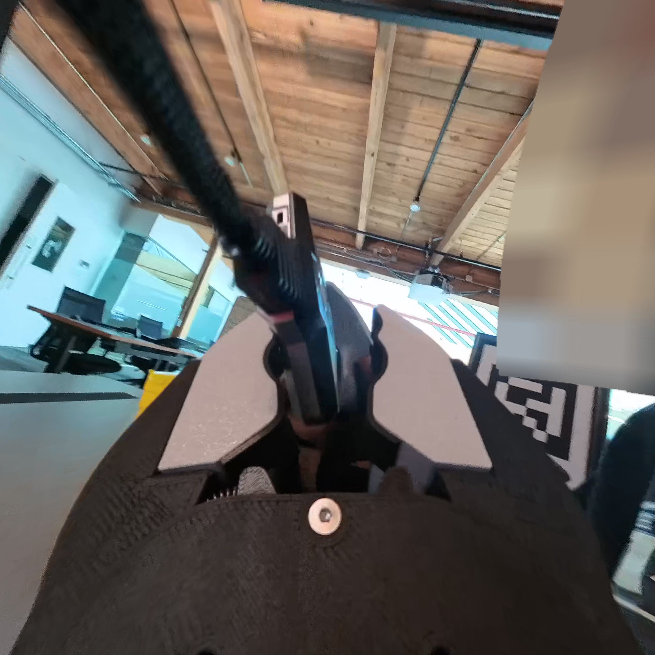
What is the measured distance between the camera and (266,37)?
231.5 centimetres

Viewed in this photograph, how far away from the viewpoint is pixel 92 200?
444.6 cm

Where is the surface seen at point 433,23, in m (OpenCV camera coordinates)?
(0.613, -1.751, 1.584)

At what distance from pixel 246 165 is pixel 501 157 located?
3.184m

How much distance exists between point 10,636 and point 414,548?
0.747ft

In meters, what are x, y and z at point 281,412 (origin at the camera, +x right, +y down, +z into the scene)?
(-0.012, 0.023, 0.073)

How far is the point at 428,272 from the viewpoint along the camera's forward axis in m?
3.864

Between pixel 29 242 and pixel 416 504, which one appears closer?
pixel 416 504

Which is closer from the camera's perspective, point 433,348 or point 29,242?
point 433,348

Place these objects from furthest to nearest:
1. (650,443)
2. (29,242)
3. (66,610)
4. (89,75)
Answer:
(29,242) → (89,75) → (650,443) → (66,610)

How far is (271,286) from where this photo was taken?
75 millimetres

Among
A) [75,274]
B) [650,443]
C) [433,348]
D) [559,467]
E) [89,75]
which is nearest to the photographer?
[433,348]

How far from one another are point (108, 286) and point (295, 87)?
4558mm

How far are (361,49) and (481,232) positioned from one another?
8.391 feet

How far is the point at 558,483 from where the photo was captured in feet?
0.189

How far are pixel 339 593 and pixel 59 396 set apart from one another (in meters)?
0.667

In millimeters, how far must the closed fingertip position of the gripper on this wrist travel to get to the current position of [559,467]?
607

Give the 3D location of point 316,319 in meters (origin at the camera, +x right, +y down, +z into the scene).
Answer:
(-0.004, -0.003, 0.092)

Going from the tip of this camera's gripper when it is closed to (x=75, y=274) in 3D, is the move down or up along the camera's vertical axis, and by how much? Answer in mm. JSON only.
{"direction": "up", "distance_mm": 863}

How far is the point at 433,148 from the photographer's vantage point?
9.168ft

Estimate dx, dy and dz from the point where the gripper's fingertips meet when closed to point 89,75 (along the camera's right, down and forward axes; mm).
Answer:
(-2855, -3014, 3154)

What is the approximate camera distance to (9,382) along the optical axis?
48.3 cm

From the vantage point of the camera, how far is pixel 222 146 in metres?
3.733

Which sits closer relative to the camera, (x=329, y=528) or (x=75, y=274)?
(x=329, y=528)

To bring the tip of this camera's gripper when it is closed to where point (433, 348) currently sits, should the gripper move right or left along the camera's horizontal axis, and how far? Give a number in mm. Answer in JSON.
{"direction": "right", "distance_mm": 38}

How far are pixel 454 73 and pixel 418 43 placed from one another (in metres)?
0.359

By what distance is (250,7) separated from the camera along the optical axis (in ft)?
7.077
